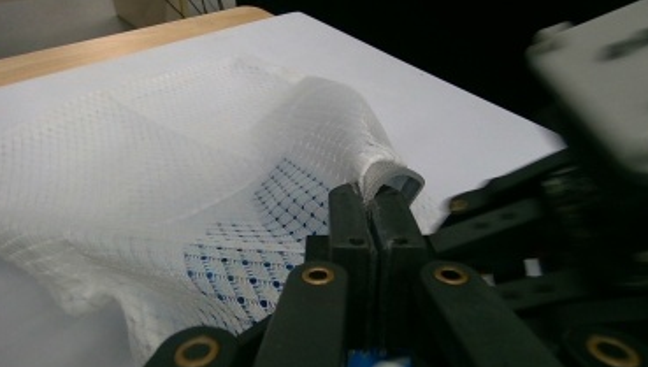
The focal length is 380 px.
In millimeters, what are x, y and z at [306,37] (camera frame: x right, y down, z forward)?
(-22, -179, 473)

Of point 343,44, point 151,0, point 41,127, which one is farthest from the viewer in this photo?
point 151,0

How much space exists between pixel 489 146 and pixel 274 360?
0.341 m

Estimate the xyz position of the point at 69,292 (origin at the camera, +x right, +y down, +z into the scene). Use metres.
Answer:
(-0.134, 0.057, 0.198)

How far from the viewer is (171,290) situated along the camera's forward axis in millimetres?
191

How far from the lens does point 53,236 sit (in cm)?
21.9

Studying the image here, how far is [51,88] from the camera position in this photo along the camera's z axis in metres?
0.336

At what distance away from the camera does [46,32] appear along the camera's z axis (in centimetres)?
159.7

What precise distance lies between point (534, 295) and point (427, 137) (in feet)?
0.868

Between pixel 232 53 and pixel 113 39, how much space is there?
15.3cm

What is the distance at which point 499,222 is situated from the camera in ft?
0.428

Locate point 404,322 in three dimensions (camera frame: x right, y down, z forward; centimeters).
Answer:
(1.7, 2.9, 8.0)

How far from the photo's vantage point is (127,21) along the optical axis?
5.735ft

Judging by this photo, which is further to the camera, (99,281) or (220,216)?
(220,216)

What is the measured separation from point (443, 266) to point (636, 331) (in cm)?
5.0

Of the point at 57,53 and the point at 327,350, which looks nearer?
the point at 327,350

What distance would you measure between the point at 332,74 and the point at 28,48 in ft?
5.368

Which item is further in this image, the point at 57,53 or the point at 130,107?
the point at 57,53

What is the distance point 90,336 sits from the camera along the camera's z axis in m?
0.187

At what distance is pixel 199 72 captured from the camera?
1.252 feet

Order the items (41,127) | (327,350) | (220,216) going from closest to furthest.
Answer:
(327,350)
(220,216)
(41,127)

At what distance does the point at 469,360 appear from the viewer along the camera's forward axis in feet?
0.169

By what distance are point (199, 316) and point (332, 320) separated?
0.470ft
